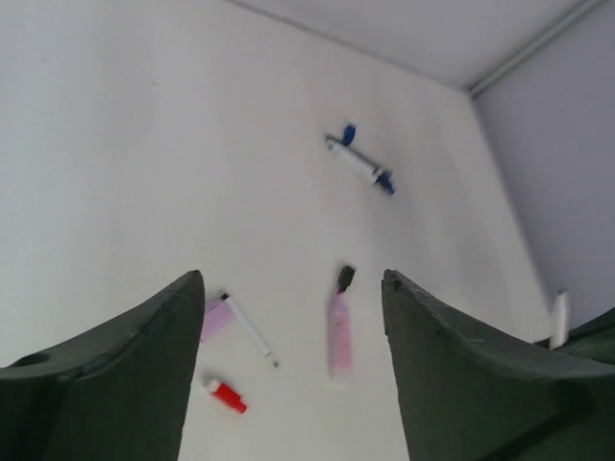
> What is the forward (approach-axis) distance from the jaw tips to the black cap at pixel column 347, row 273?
19.1 centimeters.
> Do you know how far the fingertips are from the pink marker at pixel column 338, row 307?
32.3 centimeters.
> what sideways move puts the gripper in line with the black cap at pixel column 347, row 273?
Right: 6.1 centimeters.
